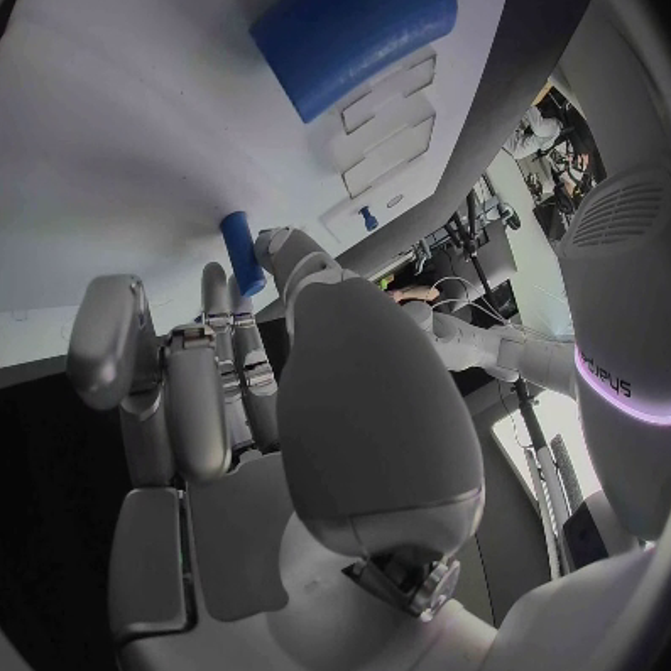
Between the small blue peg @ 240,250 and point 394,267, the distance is 1655 millimetres.
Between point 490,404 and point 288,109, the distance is 2963 millimetres.
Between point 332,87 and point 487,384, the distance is 3120 millimetres.
